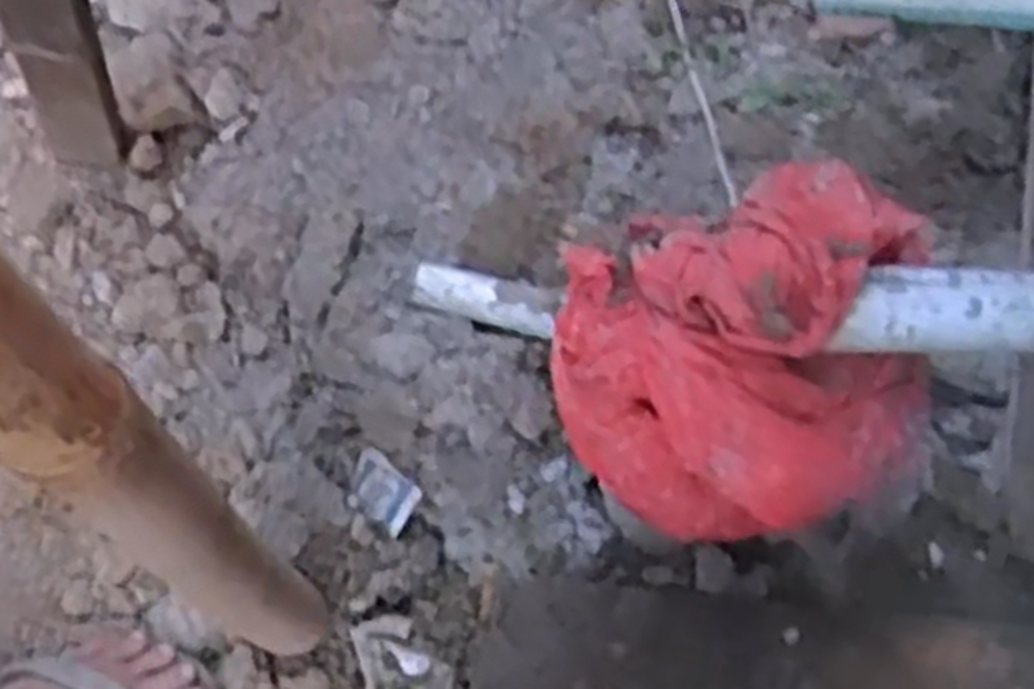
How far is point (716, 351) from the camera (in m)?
0.562
